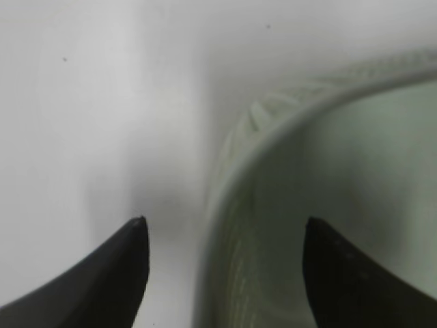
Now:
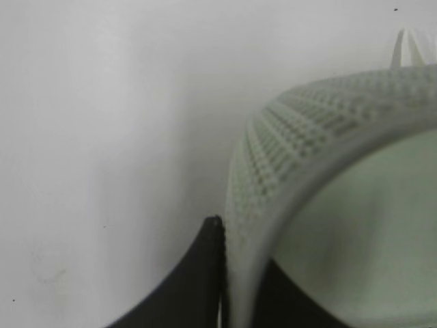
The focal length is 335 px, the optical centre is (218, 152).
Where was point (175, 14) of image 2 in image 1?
out of view
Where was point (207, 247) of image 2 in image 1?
on the gripper
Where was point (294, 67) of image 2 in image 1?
out of view
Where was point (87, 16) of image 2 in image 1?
out of view
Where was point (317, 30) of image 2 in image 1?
out of view
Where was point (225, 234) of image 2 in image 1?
on the gripper
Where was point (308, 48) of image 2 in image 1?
out of view
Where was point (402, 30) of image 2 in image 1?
out of view
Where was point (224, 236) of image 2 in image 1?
on the gripper
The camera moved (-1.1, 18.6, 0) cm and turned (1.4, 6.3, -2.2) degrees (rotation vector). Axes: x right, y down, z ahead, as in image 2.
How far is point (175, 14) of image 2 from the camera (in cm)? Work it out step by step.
In image 1: out of view, so can't triangulate
Depth ≈ 15.3 cm
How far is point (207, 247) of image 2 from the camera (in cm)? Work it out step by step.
In image 1: it moves with the camera, so can't triangulate
Depth ≈ 9.5 cm
